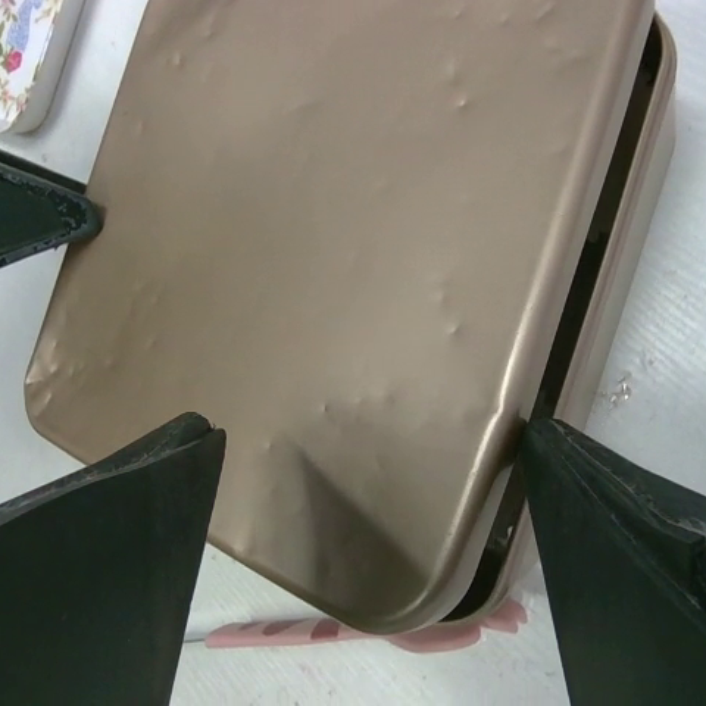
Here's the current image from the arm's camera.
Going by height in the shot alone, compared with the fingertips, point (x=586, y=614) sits lower.
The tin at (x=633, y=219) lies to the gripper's right.
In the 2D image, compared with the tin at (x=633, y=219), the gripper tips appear lower.
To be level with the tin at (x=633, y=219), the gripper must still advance 54 millimeters.
